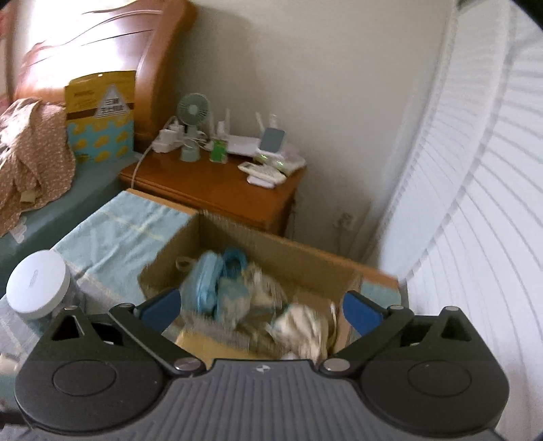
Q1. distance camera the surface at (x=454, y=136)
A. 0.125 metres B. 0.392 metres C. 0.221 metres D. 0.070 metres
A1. B

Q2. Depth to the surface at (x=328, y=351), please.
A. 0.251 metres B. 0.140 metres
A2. A

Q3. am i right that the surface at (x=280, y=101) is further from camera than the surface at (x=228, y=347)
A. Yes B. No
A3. A

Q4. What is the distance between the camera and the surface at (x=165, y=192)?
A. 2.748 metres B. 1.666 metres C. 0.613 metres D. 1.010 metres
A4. C

